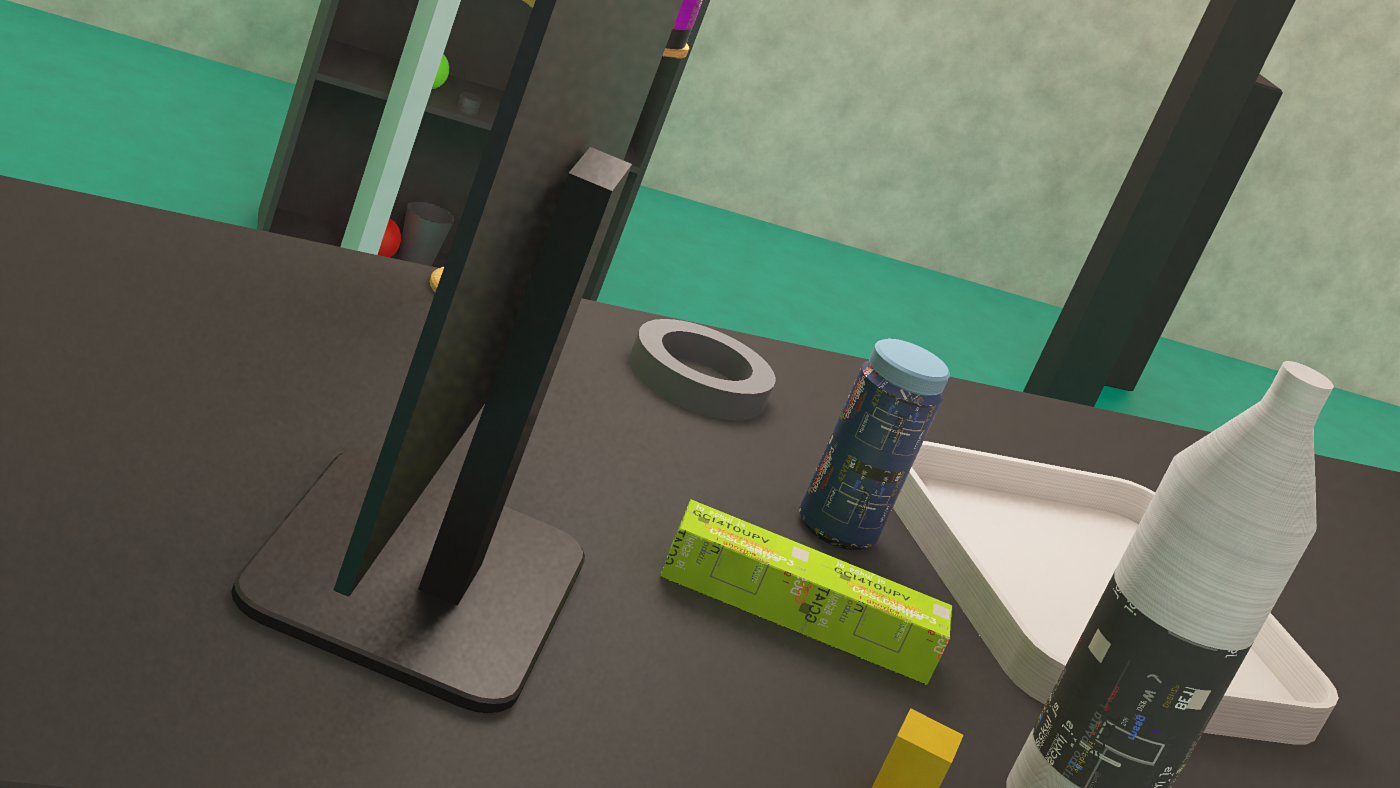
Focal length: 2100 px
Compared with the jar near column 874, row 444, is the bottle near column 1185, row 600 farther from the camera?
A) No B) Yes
A
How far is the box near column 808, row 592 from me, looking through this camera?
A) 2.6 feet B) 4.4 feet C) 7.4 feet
B
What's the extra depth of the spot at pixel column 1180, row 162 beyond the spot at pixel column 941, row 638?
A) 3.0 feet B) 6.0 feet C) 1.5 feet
B
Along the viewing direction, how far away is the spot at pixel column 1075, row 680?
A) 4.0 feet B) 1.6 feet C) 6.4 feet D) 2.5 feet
A
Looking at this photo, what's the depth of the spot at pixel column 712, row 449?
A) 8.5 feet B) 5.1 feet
B
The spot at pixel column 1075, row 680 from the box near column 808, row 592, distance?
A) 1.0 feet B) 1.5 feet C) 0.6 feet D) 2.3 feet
C
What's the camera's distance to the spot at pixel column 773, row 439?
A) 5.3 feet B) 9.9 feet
A
